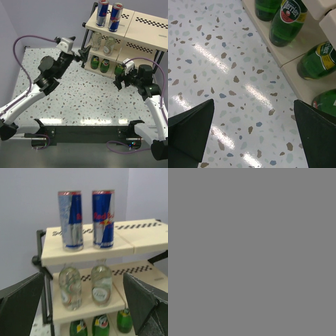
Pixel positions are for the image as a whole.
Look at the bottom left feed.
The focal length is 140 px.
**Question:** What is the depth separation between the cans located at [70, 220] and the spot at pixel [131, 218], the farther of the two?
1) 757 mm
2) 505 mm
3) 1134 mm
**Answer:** 2

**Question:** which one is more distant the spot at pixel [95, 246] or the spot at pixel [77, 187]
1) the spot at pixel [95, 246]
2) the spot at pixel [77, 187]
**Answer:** 2

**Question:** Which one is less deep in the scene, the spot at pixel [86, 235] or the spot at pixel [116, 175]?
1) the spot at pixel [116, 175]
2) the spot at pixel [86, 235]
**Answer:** 2

